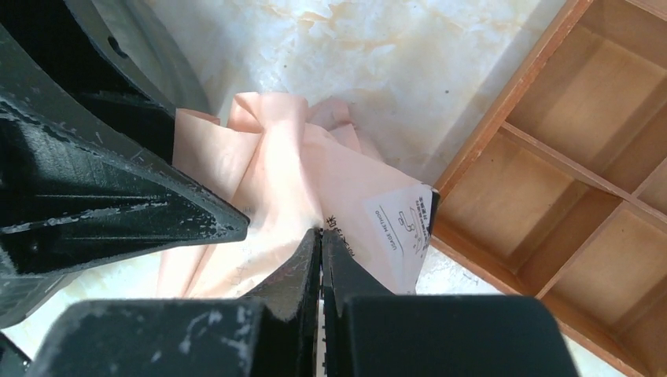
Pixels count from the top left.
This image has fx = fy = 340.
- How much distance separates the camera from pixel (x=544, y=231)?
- approximately 246 mm
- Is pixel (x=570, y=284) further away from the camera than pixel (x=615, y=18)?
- yep
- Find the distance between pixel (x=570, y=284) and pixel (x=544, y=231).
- approximately 45 mm
